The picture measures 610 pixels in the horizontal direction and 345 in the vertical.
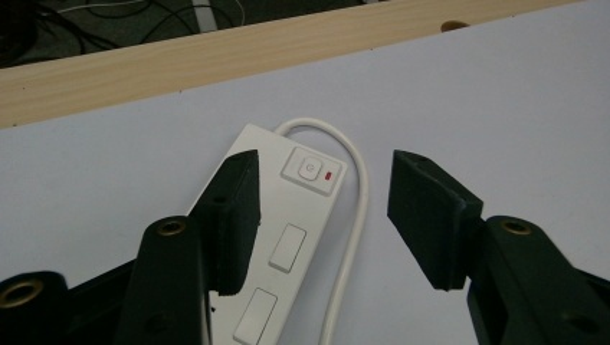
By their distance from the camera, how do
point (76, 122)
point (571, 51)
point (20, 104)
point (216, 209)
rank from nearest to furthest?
point (216, 209)
point (76, 122)
point (20, 104)
point (571, 51)

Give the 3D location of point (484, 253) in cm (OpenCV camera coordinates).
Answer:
(4.2, 1.9, 7.2)

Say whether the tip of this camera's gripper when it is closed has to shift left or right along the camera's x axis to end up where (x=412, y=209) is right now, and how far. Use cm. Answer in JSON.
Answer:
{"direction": "right", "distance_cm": 2.3}

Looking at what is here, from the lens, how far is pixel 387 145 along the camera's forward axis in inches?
10.70

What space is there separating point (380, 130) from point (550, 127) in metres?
0.17

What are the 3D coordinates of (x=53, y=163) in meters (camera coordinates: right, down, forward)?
(-0.193, -0.007, 0.238)

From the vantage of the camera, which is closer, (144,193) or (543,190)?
(144,193)

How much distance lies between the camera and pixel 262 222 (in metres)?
0.20

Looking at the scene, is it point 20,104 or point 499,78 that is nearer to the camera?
point 20,104

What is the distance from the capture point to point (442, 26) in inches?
15.24

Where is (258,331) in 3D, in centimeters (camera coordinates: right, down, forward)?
(-2.6, 8.9, 17.4)

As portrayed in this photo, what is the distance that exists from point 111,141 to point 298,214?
0.17 meters

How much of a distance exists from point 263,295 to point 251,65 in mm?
239

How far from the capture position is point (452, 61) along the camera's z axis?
1.087ft

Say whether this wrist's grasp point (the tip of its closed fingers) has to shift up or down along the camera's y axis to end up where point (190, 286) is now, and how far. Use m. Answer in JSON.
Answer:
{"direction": "down", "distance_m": 0.019}

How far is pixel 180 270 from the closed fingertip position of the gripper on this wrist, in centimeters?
6.4

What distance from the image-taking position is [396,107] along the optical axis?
29.4cm

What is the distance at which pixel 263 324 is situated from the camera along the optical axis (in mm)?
176

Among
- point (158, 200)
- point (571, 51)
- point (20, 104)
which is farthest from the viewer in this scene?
point (571, 51)

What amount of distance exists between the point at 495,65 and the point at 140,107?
1.180 ft

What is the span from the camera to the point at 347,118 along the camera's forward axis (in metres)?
0.28

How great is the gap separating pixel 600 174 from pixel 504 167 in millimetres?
89

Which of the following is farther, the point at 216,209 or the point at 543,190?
the point at 543,190

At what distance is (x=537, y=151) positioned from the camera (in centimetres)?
28.3

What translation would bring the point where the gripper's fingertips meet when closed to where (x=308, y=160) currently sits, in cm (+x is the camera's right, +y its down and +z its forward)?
(-0.7, -1.1, 11.6)

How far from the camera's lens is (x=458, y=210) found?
2.99 inches

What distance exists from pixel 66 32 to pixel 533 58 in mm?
1519
